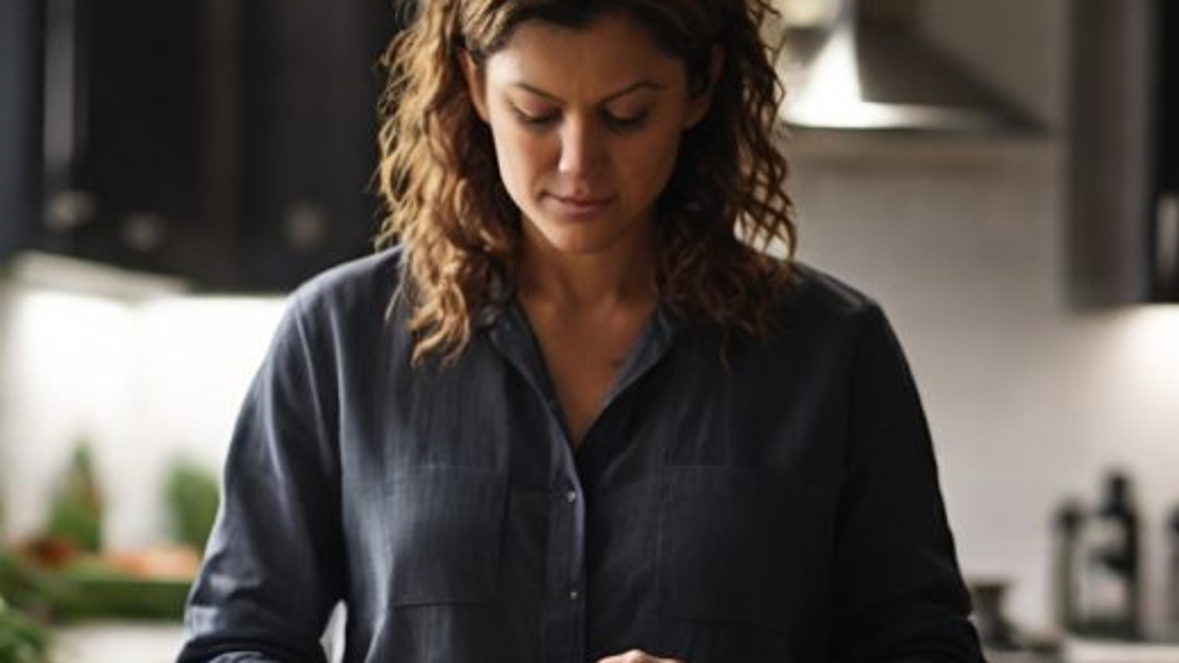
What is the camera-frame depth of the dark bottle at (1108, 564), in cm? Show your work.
Opposite edges: (1111, 470), (1110, 638)
Physical span parallel to the image plane ~ 34.0 cm
Span in pixels = sqrt((1111 - 1110)**2 + (638 - 470)**2) = 168 px
Focal length ~ 2230 px
Depth = focal length * physical span / span in pixels = 2230 * 34.0 / 168 = 451.3 cm
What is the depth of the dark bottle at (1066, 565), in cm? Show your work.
Opposite edges: (1069, 498), (1063, 632)
Physical span parallel to the image plane ~ 27.3 cm
Span in pixels = sqrt((1069 - 1063)**2 + (632 - 498)**2) = 134 px
Depth = focal length * physical span / span in pixels = 2230 * 27.3 / 134 = 454.3 cm
